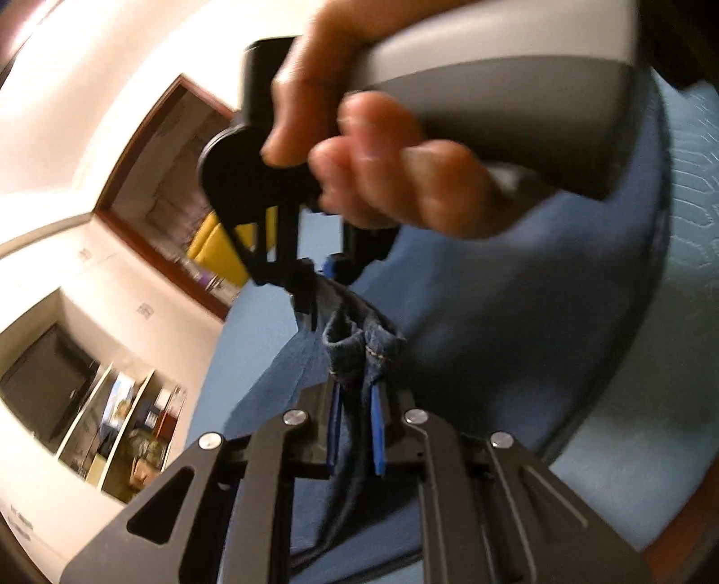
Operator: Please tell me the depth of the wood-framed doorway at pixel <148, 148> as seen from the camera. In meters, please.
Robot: Approximately 2.094 m
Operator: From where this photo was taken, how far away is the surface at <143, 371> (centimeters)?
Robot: Approximately 149.9 cm
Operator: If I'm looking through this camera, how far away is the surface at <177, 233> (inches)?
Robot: Approximately 116.4 in
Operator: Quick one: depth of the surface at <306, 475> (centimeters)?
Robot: Approximately 7.0 cm
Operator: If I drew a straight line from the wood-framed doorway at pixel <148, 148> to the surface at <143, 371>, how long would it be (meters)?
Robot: Approximately 2.393 m
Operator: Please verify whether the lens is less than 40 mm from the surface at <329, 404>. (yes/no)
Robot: No
